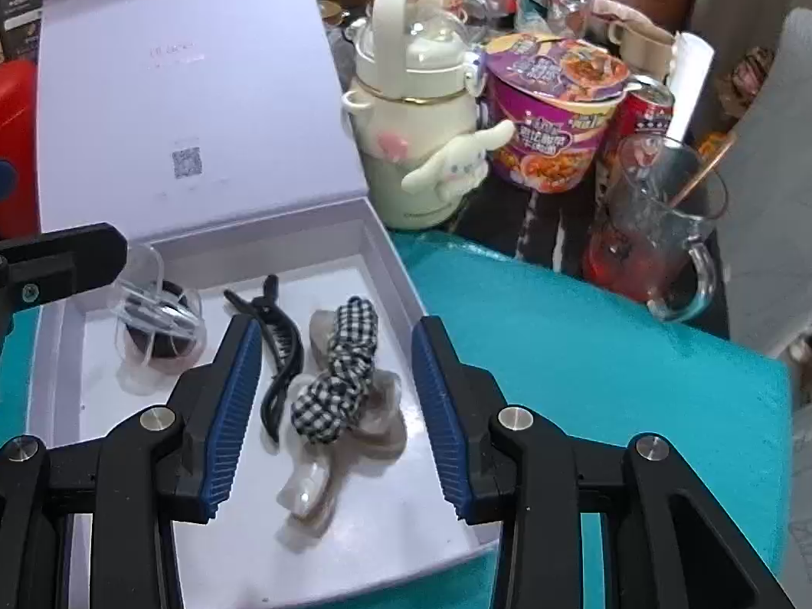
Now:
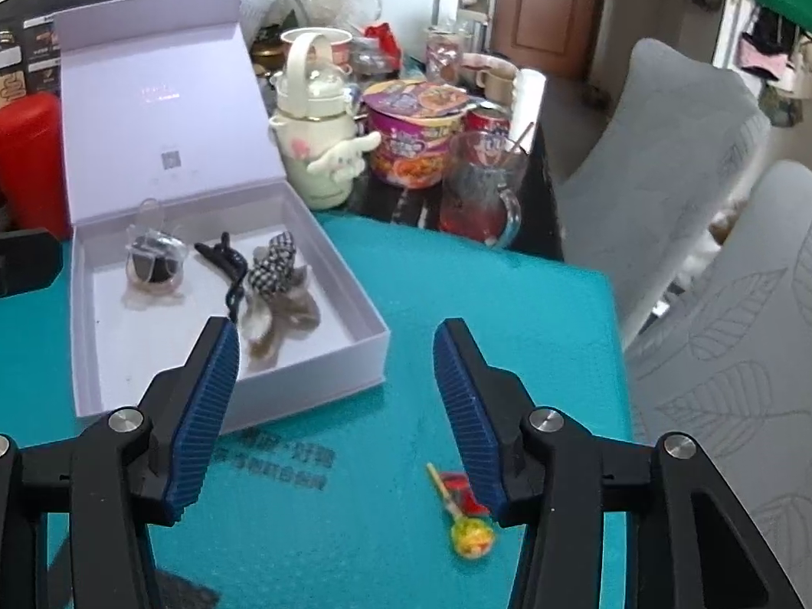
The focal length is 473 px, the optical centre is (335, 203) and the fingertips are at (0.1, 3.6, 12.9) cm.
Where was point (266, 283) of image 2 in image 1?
[326, 410]
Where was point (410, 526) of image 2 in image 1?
out of view
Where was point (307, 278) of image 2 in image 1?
[393, 385]
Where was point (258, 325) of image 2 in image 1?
[309, 484]
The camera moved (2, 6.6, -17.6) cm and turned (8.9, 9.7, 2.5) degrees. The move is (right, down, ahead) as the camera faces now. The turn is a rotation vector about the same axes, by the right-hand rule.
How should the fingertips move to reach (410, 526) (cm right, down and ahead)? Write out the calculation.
Same point in image 1: out of view, so can't triangulate
Depth by eye ≈ 24.4 cm
Right of the camera ≈ 4.7 cm
Down from the camera ≈ 20.3 cm
Offset = (right, down, depth) − fingertips = (4.7, 20.3, 24.4) − (0.1, 3.6, 12.9) = (4.6, 16.7, 11.5) cm
Between the fingers? no
